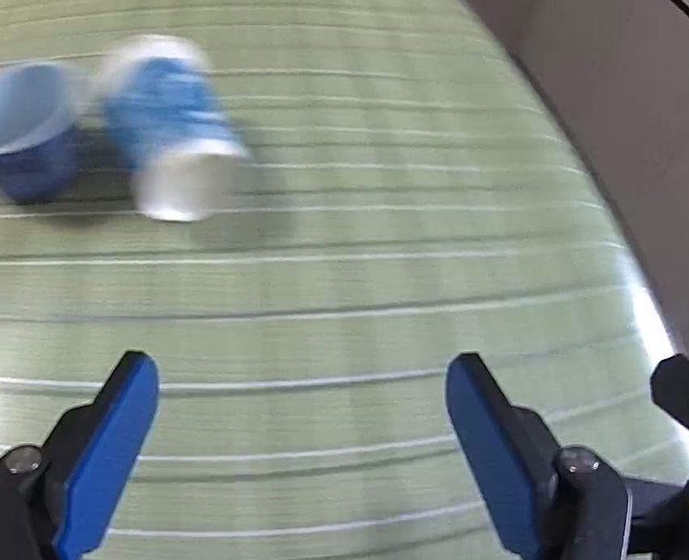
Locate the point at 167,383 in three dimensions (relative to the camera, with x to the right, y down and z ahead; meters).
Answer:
(-0.080, 0.049, 0.215)

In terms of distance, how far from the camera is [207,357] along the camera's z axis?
0.225m

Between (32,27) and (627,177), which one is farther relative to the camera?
(627,177)

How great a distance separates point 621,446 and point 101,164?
0.344 metres

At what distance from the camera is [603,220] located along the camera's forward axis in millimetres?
321

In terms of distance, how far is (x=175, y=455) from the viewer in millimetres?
199

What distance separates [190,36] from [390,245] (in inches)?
9.75

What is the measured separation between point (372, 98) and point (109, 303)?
233mm

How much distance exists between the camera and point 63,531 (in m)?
0.062

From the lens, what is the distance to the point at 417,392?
0.233 meters

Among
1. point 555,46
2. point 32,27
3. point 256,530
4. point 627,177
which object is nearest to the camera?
point 256,530

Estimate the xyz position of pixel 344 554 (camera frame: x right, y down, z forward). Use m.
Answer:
(0.003, 0.117, 0.188)

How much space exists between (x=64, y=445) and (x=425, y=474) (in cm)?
17.2

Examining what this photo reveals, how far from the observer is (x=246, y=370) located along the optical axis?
0.740 feet

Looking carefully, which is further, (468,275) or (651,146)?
(651,146)

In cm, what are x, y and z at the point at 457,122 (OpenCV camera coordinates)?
(8.6, -11.4, 34.9)

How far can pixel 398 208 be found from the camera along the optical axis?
29.3 cm

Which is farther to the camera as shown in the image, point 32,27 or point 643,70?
point 643,70

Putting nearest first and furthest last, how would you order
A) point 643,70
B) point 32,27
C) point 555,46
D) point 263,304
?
point 263,304
point 32,27
point 643,70
point 555,46

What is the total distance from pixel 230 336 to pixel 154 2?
341mm

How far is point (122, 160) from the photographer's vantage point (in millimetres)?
277

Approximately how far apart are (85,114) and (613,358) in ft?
1.221

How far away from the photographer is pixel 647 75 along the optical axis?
48.97 inches
